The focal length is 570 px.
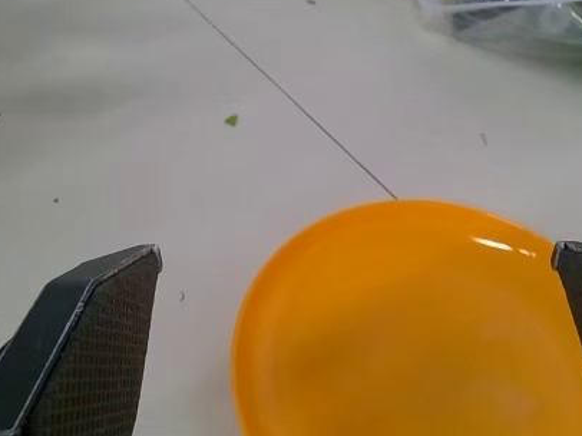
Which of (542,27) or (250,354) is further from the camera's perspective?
(542,27)

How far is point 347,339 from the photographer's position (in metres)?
0.282

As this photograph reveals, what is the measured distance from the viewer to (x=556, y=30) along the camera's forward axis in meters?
0.428

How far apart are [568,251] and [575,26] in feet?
1.277

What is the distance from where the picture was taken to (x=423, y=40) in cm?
49.0

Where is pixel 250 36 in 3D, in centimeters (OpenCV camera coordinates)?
(-3.4, -15.0, 47.0)

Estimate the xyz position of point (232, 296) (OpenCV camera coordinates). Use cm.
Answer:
(-3.0, 4.1, 29.4)

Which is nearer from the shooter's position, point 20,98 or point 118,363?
point 118,363

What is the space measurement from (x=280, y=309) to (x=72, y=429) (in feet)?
0.730

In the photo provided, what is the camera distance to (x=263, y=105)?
16.16 inches

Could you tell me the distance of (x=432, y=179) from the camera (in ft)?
1.236

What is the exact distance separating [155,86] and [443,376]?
11.04 inches

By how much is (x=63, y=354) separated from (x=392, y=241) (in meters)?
0.273

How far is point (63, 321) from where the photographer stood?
6.8cm

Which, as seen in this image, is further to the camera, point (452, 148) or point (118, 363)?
point (452, 148)

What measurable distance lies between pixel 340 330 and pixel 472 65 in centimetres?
29.3

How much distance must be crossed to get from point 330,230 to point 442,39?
0.264 m

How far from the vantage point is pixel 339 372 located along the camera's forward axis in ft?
0.882

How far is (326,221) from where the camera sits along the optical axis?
1.042 ft

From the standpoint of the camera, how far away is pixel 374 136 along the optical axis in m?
0.401

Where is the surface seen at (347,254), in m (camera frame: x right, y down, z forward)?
(0.031, 0.021, 0.315)

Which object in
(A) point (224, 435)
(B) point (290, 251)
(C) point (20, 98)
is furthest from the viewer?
(C) point (20, 98)

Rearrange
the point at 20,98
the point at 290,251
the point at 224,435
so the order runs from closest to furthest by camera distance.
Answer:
the point at 224,435, the point at 290,251, the point at 20,98
